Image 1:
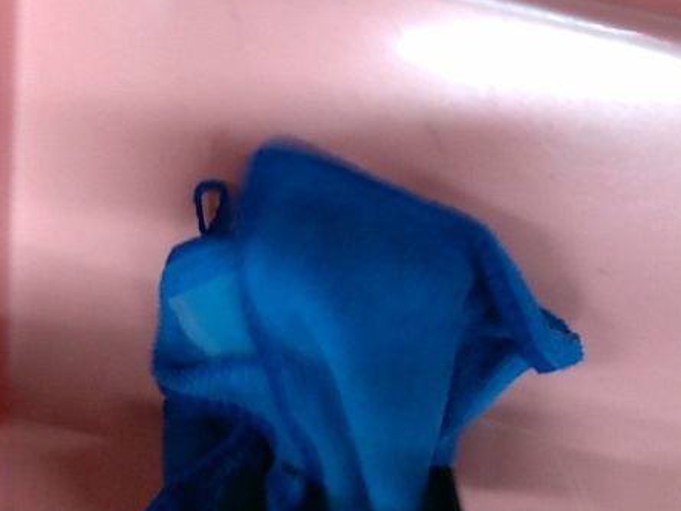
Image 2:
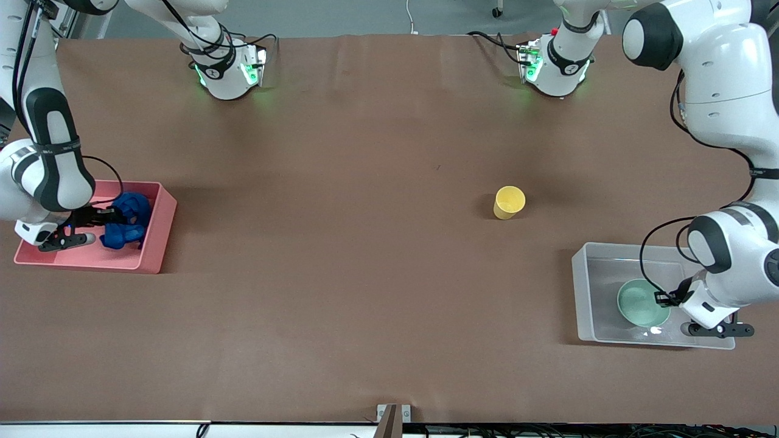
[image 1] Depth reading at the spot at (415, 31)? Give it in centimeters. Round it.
15 centimeters
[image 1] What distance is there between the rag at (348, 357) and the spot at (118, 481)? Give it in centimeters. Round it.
12 centimeters
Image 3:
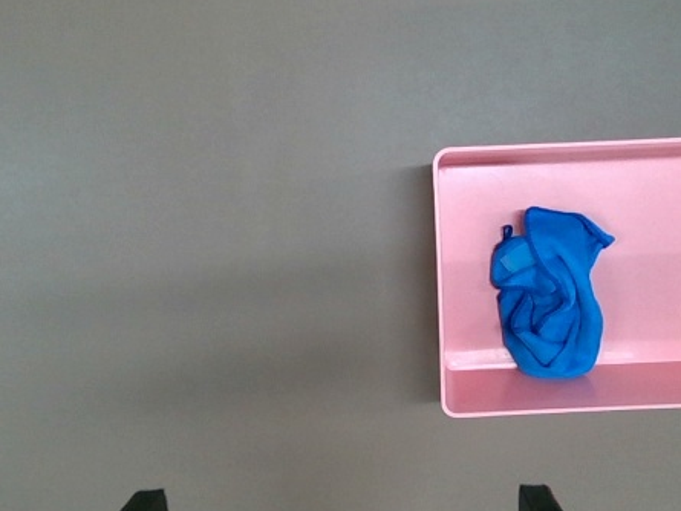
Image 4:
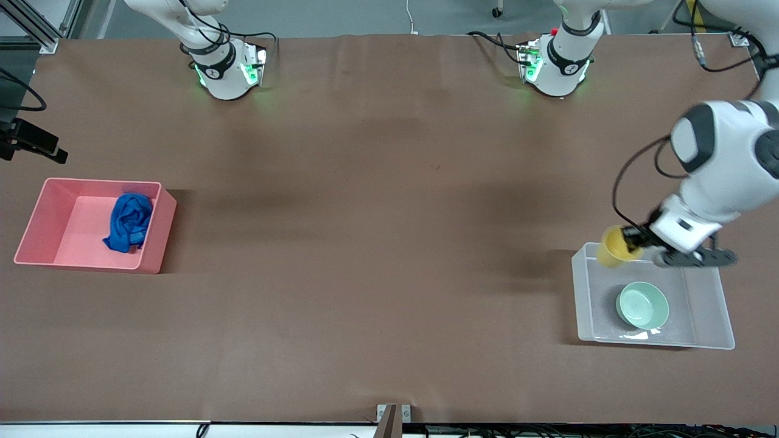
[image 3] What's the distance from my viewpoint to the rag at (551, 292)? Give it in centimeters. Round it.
57 centimeters
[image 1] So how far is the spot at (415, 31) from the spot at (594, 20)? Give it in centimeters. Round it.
4 centimeters
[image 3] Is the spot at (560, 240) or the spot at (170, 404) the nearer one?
the spot at (560, 240)
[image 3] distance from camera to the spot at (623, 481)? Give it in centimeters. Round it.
61 centimeters
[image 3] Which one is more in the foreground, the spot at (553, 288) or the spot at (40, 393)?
the spot at (553, 288)
